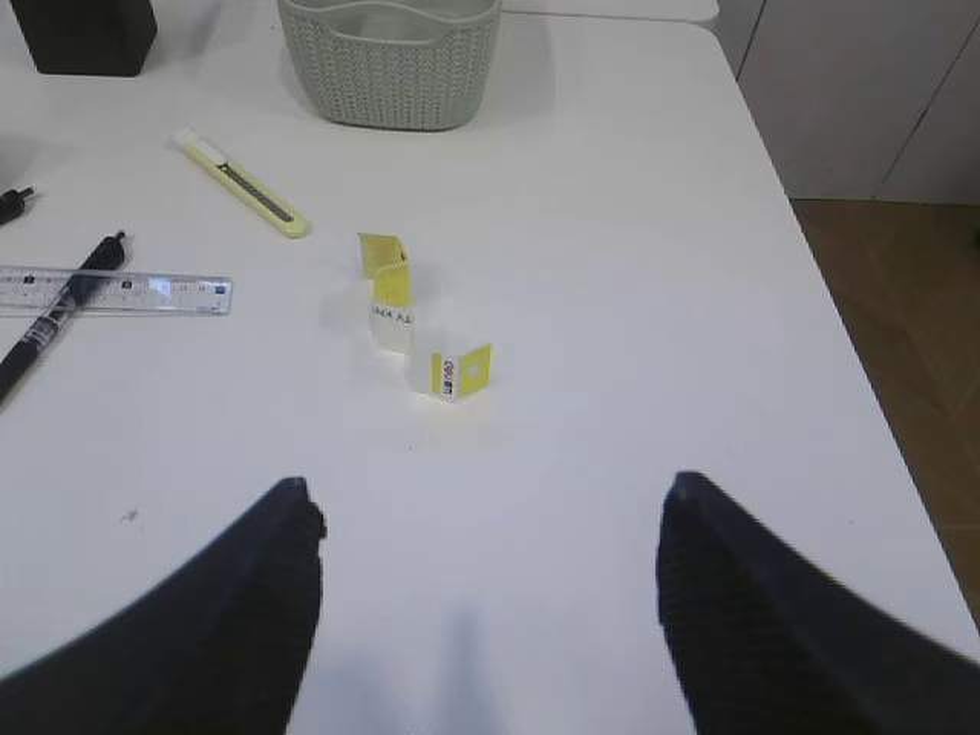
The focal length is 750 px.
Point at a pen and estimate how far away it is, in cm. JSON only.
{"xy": [107, 256], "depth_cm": 44.6}
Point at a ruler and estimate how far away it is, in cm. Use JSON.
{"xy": [25, 287], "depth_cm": 42.0}
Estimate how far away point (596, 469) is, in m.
0.388
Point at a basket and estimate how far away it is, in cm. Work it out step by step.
Pixel: (403, 65)
Endpoints: (294, 65), (489, 65)
Span in pixels = 489 - 294 = 195 px
Real span ≈ 13.6 cm
Depth = focal length × real span / span in pixels = 750 × 13.6 / 195 = 52.3 cm
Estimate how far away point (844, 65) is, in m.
1.354
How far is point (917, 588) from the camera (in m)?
0.359
